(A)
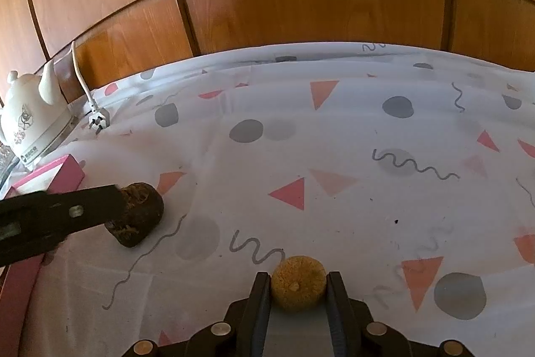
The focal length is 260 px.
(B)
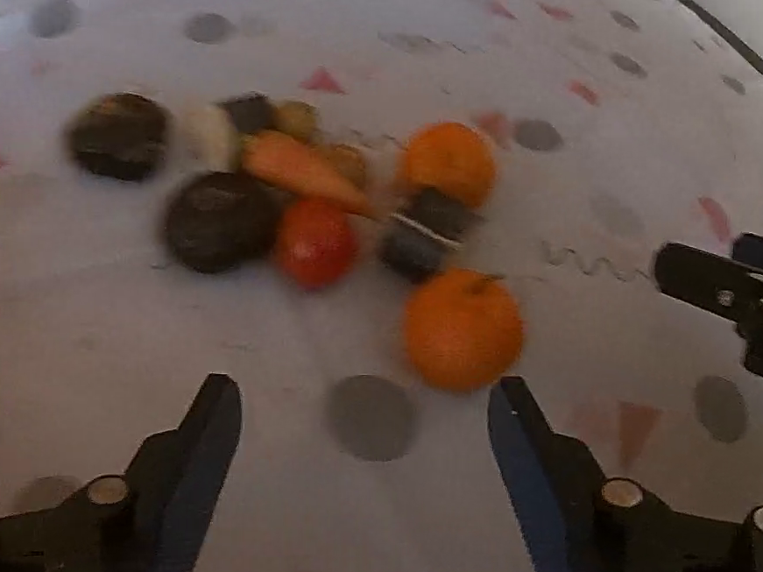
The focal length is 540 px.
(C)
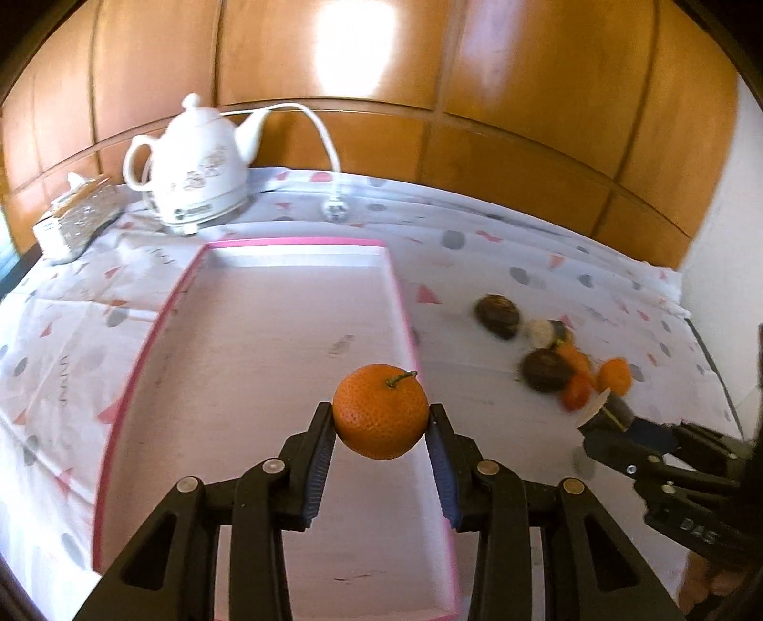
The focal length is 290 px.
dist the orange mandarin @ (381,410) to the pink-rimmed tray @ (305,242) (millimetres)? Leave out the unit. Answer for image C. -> 218
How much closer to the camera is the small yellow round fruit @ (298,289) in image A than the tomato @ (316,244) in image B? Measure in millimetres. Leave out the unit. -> 76
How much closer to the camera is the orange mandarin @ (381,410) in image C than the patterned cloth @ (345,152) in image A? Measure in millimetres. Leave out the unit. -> 88
